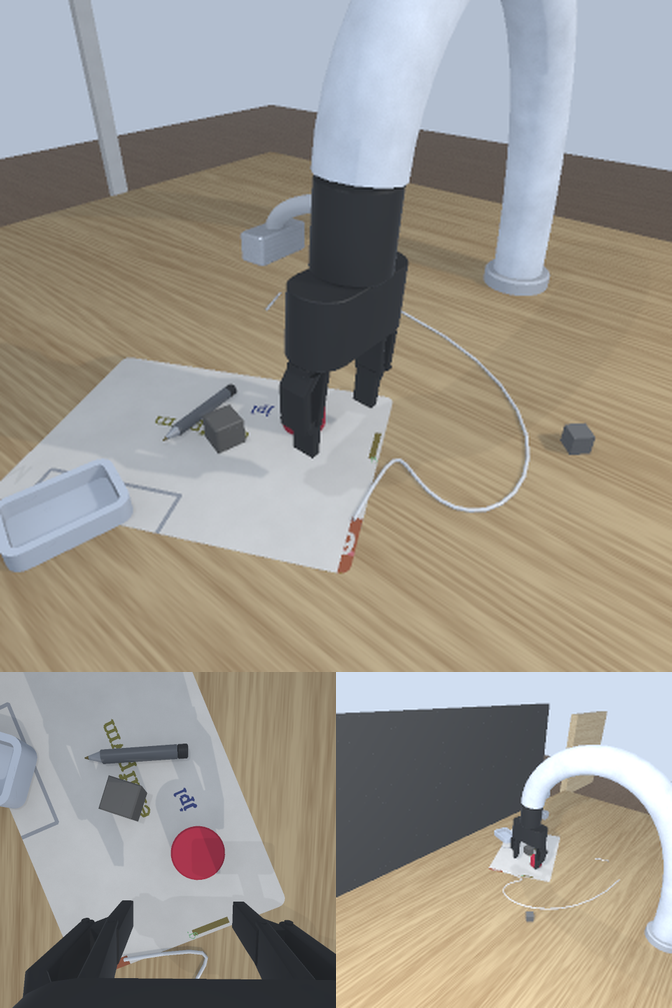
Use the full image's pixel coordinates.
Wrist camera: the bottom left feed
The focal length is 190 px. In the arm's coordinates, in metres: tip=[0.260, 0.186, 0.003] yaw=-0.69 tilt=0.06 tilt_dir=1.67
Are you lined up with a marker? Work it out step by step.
Marker: at (140, 753)
Spot straight below the gripper: (182, 900)
Offset right in the image ≈ -0.038 m
Offset up in the image ≈ 0.134 m
Image right, in the arm's axes = (cos(yaw), sin(yaw)) = (cos(-0.69), sin(-0.69)) = (0.771, -0.637)
Image up, in the arm's axes = (-sin(yaw), cos(yaw)) = (0.637, 0.771)
Move = offset right × image right + offset up × image up = -0.038 × (0.771, -0.637) + 0.134 × (0.637, 0.771) = (0.056, 0.128) m
Goal = tip + move = (0.260, 0.186) + (0.056, 0.128) = (0.316, 0.314) m
Length of the move = √(0.056² + 0.128²) = 0.140 m
Lined up (within 0.02 m)? 0.140 ≥ 0.02, so no
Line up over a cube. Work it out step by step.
Cube: at (123, 798)
Spot straight below the gripper: (182, 900)
Offset right in the image ≈ -0.049 m
Offset up in the image ≈ 0.092 m
Image right, in the arm's axes = (cos(yaw), sin(yaw)) = (cos(-0.69), sin(-0.69)) = (0.771, -0.637)
Image up, in the arm's axes = (-sin(yaw), cos(yaw)) = (0.637, 0.771)
Move = offset right × image right + offset up × image up = -0.049 × (0.771, -0.637) + 0.092 × (0.637, 0.771) = (0.021, 0.102) m
Goal = tip + move = (0.260, 0.186) + (0.021, 0.102) = (0.281, 0.288) m
Length of the move = √(0.021² + 0.102²) = 0.104 m
Lined up before moving (within 0.02 m)? 0.104 ≥ 0.02, so no
